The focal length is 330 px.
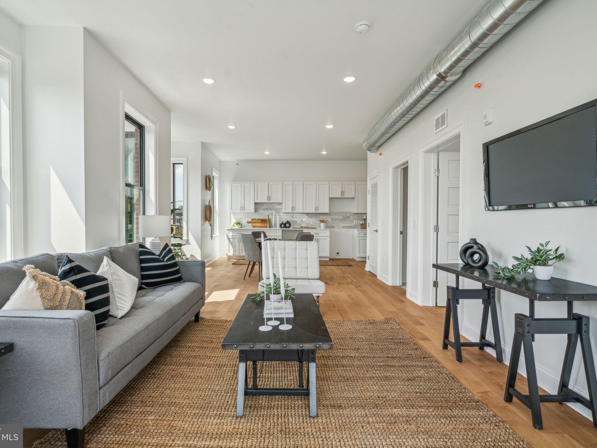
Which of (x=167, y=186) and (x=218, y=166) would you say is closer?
(x=167, y=186)

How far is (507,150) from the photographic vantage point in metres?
2.51

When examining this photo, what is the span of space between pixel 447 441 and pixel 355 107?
13.5 feet

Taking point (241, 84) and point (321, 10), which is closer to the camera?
point (321, 10)

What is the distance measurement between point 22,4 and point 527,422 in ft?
14.4

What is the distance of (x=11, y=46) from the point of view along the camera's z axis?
2584 mm

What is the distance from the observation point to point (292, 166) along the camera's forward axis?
908cm

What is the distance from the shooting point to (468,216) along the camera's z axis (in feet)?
10.2

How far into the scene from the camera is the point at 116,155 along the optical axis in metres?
3.32

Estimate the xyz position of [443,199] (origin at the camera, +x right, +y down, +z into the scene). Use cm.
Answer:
(180, -31, 420)

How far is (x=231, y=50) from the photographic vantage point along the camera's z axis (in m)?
3.14

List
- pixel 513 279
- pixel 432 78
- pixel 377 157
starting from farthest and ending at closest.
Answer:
1. pixel 377 157
2. pixel 432 78
3. pixel 513 279

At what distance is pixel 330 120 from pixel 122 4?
11.3ft

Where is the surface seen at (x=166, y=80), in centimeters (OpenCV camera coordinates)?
(-155, -168, 381)

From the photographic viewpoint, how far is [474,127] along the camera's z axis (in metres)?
3.01

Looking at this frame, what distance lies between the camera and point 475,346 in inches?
110

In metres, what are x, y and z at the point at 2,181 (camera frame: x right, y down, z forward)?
(-2.37, -0.34, 2.55)

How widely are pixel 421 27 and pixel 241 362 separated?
2.92m

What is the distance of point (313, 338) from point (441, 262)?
121 inches

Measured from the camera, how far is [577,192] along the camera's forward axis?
1.92m

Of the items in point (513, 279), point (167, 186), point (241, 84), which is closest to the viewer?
point (513, 279)

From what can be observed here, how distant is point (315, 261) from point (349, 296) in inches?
44.8

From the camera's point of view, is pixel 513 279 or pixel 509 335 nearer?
pixel 513 279
